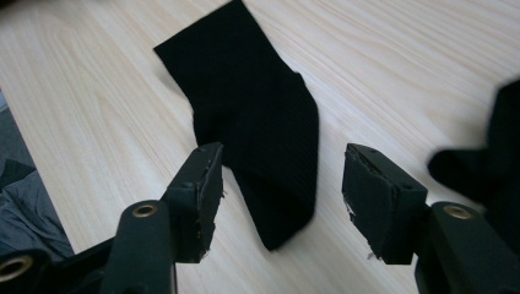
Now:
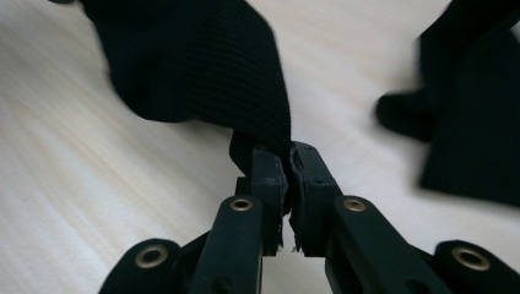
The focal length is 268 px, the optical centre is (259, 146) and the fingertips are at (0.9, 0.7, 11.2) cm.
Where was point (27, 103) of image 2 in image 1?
[112, 103]
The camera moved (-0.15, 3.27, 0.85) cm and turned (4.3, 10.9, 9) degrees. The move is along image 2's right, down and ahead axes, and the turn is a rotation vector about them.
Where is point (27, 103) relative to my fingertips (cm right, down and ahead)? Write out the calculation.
Same point in image 1: (112, 103)
Lens distortion: small
With the camera's turn undone = (112, 103) rotated by (-4.3, -10.9, -9) degrees = (34, 150)
Parallax in y = 150 − 103 = 47 px
Pixels from centre = 150 − 146 = 4 px
Depth = (focal length × move down − pixels from centre × move ahead) ÷ parallax = (268 × 3.27 − 4 × 0.85) ÷ 47 = (876.36 − 3.4) ÷ 47 = 872.96 ÷ 47 = 18.6 cm
Right of the camera ≈ -16.3 cm
Down from the camera ≈ -3.0 cm
From the fingertips = (right, down, depth) − fingertips = (-16.3, -3.0, 18.6) − (0.9, 0.7, 11.2) = (-17.2, -3.7, 7.4) cm
Is that point where the fingertips would close? no
